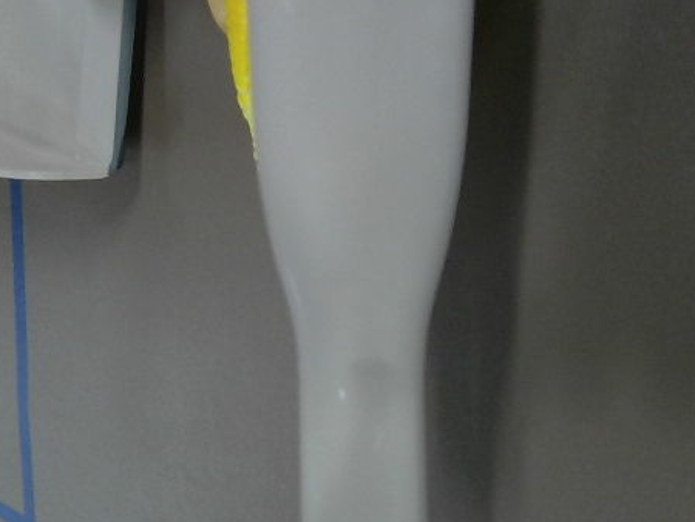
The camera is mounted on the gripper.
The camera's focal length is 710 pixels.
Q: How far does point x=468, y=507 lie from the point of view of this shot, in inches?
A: The camera is 8 in from point x=468, y=507.
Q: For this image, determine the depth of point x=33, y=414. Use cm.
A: Roughly 35 cm.
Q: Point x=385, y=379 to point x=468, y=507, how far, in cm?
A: It's about 10 cm.
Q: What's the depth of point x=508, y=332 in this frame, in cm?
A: Looks like 20 cm.
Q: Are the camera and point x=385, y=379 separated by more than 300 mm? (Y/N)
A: N
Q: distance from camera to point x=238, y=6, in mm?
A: Somewhere near 160 mm.
